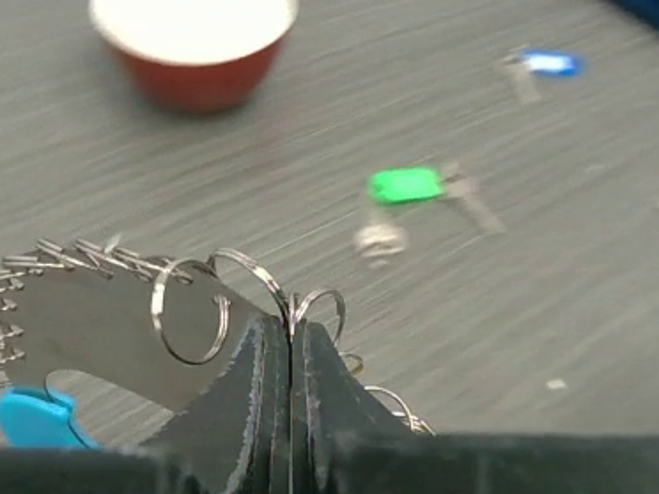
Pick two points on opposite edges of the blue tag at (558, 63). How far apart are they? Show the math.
Real size ≈ 4.6 cm
Edges: (522, 61), (581, 65)
Apparent size = √((581 - 522)² + (65 - 61)²) = 59 px
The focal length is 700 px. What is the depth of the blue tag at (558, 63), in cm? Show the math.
Depth = focal length × real size / apparent size = 700 × 4.6 / 59 = 54.6 cm
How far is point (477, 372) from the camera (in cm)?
34.3
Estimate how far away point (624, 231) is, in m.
0.416
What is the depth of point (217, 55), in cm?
41.6
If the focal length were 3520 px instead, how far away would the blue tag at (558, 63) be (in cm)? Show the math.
Depth = focal length × real size / apparent size = 3520 × 4.6 / 59 = 274.4 cm
